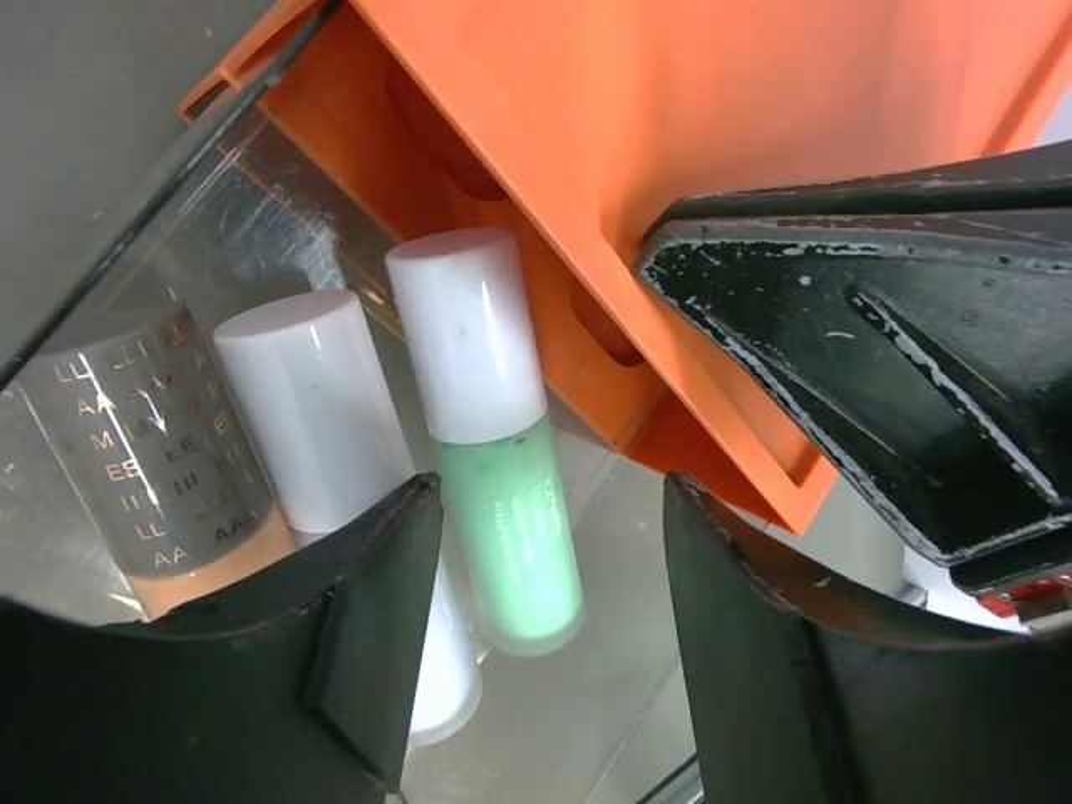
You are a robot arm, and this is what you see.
the mint green tube grasp width (meters): 0.03
lens-to-mint green tube distance (meters): 0.16
